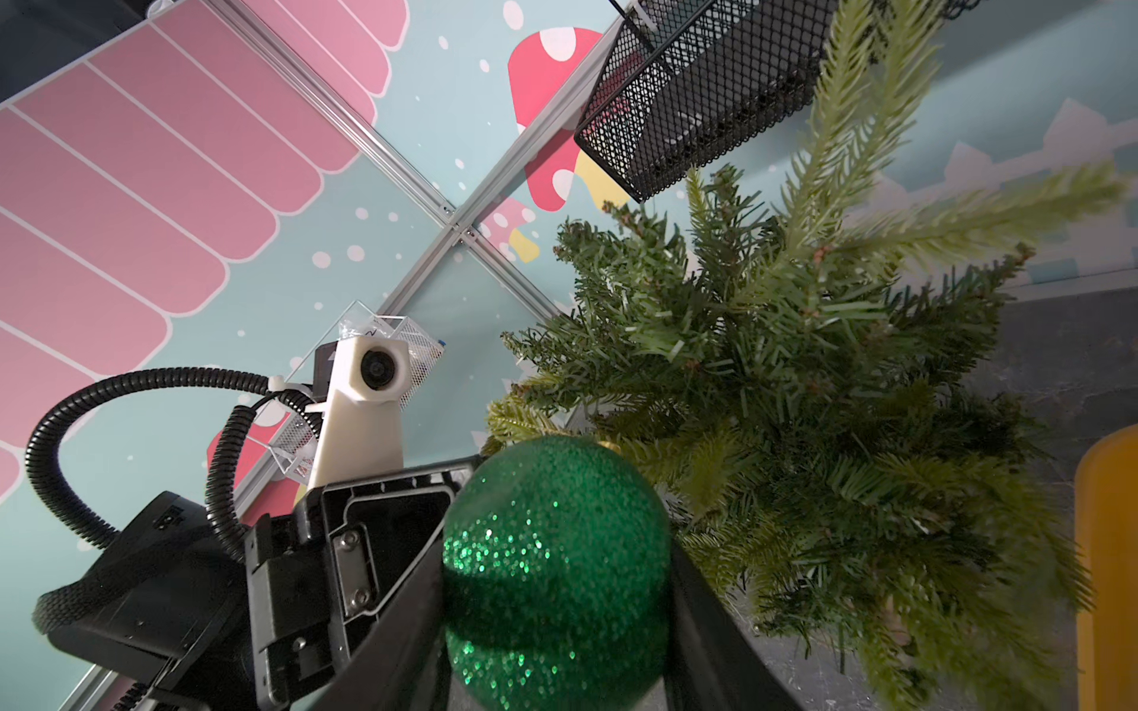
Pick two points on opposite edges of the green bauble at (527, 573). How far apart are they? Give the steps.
Actual size ≈ 4.6 cm
Opposite edges: (444, 573), (668, 573)
Apparent size = 668 - 444 = 224 px
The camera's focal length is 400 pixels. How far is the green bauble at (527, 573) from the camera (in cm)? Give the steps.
Depth = focal length · actual size / apparent size = 400 · 4.6 / 224 = 8.2 cm
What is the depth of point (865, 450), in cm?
16.5
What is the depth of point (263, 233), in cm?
65.1
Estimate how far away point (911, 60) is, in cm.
12.3
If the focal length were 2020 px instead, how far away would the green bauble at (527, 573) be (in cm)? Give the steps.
Depth = focal length · actual size / apparent size = 2020 · 4.6 / 224 = 41.5 cm
